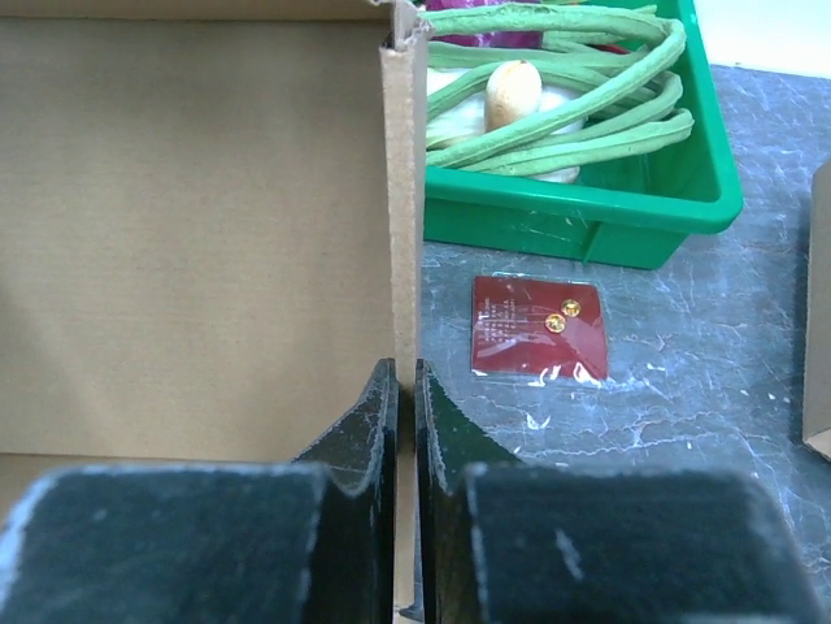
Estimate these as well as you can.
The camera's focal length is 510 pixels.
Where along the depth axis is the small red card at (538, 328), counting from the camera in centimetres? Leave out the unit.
27.3
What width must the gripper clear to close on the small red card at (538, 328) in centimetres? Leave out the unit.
7.1
